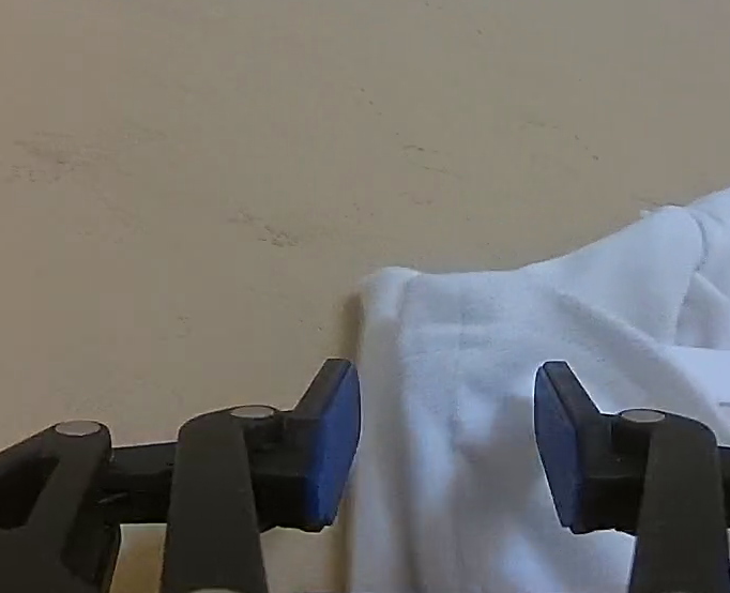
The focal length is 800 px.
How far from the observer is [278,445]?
0.108 meters

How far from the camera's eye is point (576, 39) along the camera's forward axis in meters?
0.302

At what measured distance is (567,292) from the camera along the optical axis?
8.01 inches

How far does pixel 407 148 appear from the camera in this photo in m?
0.253

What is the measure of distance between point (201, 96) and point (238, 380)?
3.63 inches

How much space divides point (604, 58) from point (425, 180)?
110 millimetres

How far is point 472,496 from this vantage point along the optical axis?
0.175 metres

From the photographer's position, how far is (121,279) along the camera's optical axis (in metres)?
0.208

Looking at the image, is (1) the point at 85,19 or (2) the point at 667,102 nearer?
(1) the point at 85,19

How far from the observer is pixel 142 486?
99 mm

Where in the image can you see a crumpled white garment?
(584, 350)

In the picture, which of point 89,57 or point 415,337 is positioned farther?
point 89,57

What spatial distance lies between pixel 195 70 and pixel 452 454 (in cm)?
14.6

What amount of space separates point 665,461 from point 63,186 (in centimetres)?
18.0

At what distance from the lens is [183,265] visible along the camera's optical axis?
21.5 cm

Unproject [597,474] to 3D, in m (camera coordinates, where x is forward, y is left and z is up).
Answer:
(0.101, -0.030, -0.024)

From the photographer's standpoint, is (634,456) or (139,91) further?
(139,91)

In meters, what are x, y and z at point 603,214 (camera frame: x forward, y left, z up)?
(0.264, -0.081, 0.027)
